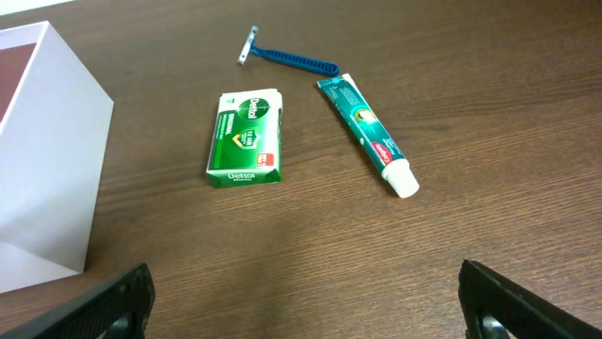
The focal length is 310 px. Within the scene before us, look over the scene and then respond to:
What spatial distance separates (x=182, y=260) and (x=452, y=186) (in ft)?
0.697

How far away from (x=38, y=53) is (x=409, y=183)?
298 mm

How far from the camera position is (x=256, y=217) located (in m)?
0.238

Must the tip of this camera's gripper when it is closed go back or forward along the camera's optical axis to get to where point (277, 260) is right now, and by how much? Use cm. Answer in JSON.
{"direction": "forward", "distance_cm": 12.3}

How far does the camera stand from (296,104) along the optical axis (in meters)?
0.304

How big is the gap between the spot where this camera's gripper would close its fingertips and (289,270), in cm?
12.4

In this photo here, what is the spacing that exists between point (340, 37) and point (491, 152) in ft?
0.689

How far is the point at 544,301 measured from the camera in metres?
0.068

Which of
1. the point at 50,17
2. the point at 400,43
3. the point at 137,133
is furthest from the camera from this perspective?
the point at 50,17

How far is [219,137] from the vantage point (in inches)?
9.91

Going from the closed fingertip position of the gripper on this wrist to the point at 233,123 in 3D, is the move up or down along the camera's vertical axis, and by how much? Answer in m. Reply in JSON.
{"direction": "up", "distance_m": 0.073}

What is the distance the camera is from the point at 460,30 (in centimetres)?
34.5

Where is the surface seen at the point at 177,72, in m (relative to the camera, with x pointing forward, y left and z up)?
(0.353, 0.141, 0.112)

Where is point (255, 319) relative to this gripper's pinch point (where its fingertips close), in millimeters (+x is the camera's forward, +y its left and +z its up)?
(103, 28, -63)

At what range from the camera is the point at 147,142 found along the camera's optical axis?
0.966 ft

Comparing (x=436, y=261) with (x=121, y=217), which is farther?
(x=121, y=217)

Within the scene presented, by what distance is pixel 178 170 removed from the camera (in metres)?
0.271

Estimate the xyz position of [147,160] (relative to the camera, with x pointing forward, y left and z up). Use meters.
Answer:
(0.282, 0.140, 0.008)

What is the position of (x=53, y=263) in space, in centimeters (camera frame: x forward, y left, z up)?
(20.1, 16.3, -6.3)

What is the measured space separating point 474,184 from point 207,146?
22.9cm

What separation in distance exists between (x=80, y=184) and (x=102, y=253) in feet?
0.195

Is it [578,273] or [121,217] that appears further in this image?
[121,217]

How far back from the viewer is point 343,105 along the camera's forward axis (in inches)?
10.92

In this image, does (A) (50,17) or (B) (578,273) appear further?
(A) (50,17)

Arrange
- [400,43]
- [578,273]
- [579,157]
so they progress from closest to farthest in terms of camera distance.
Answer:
[578,273] < [579,157] < [400,43]

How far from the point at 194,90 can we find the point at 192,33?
116 millimetres

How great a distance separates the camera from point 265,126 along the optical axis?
0.830 feet
